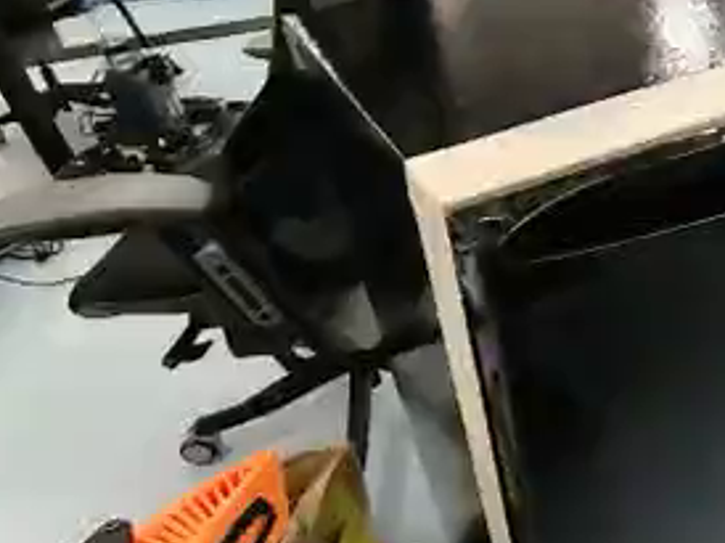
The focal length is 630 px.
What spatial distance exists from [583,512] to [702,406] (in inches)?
3.40

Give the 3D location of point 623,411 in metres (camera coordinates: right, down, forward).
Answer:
(0.124, 0.067, 0.281)

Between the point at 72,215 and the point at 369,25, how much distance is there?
16.21 inches

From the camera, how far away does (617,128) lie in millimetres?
259

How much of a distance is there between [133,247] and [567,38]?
2.576 feet

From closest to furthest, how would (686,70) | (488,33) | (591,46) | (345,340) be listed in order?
(686,70)
(591,46)
(488,33)
(345,340)

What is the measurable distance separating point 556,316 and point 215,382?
1335 millimetres

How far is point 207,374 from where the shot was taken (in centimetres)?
153.0

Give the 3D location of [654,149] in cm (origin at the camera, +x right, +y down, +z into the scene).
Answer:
(11.8, -5.1, 24.2)

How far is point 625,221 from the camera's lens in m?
0.23

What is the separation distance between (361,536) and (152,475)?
57.7cm

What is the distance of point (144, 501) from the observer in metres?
1.26

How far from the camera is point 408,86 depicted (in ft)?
1.18

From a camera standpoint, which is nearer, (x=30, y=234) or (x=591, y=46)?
(x=591, y=46)

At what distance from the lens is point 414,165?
0.28 meters

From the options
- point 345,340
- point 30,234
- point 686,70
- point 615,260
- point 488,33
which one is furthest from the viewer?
point 345,340

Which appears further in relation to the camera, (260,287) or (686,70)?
(260,287)

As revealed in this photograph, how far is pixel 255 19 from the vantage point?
4.62 metres

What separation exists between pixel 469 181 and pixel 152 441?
1.29 meters

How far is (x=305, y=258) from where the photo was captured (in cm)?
81.3

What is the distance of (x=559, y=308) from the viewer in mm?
238

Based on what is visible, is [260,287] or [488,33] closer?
[488,33]

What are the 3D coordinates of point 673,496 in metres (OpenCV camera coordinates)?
(0.181, 0.133, 0.332)
